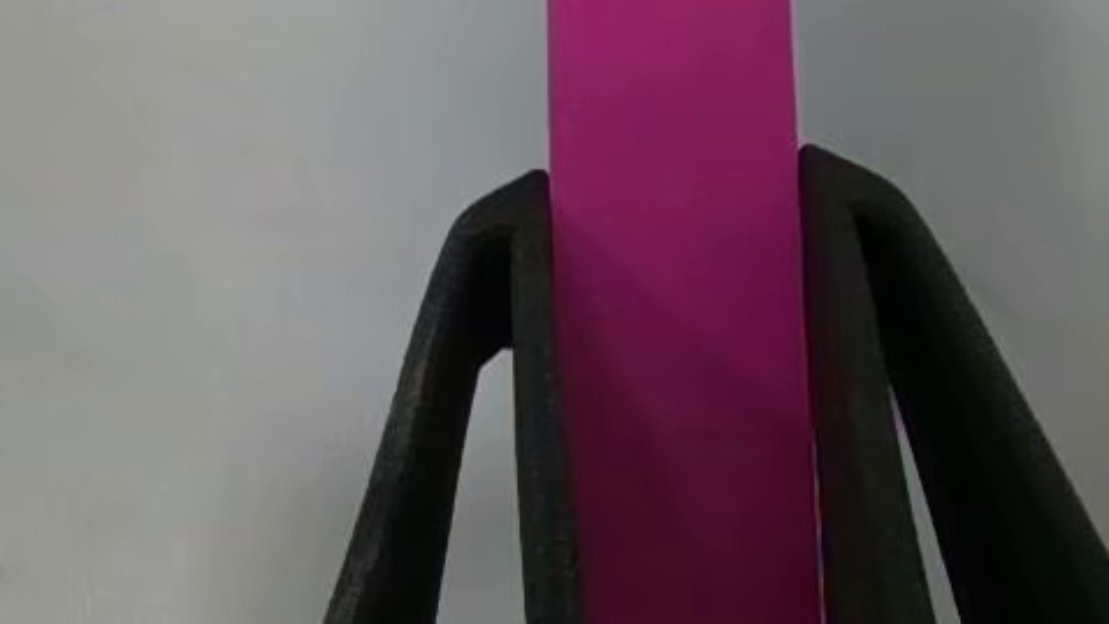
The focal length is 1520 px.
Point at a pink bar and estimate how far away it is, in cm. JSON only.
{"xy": [673, 149], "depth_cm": 12.4}
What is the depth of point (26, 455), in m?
0.15
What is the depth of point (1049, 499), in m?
0.10
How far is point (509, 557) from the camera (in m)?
0.15
